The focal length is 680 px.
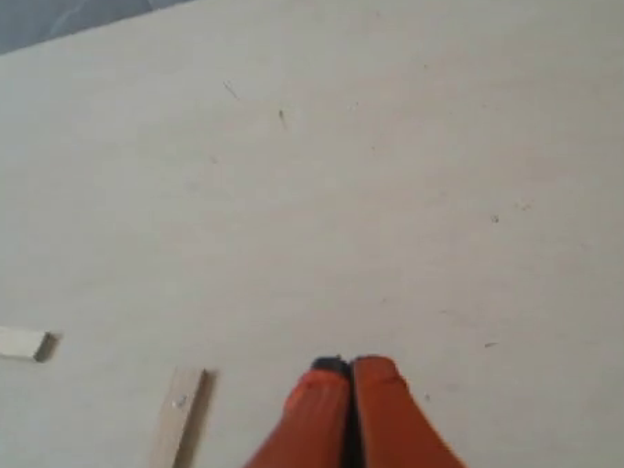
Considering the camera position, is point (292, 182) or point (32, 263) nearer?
point (292, 182)

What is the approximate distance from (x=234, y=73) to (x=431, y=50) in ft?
0.513

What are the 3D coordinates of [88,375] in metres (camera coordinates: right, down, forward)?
(-0.130, 0.083, 0.410)

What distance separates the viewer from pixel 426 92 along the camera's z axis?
1.519ft

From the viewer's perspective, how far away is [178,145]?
508 millimetres

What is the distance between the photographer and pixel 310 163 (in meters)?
0.457

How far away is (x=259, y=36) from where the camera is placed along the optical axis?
55.9 cm

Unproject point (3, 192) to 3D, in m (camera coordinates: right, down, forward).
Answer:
(-0.233, -0.032, 0.536)

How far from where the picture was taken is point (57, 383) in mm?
413

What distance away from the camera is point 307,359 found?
0.370 meters

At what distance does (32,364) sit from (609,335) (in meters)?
0.331

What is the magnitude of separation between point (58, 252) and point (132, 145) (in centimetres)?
9.9

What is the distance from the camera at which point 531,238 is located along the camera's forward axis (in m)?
0.370

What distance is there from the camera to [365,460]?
0.090 meters

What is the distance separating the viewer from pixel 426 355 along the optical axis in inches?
13.75

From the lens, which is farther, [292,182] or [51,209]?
[51,209]

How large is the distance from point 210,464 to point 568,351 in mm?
188

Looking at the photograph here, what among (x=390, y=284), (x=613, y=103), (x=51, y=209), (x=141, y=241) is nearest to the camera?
(x=390, y=284)

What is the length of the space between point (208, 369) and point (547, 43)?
30.9cm

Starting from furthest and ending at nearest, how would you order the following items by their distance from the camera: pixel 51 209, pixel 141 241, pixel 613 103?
1. pixel 51 209
2. pixel 141 241
3. pixel 613 103

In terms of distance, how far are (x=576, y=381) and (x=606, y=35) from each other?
0.819 feet

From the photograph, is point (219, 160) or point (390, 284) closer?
point (390, 284)

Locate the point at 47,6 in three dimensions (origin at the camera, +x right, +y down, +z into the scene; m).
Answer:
(-0.289, -0.250, 0.768)
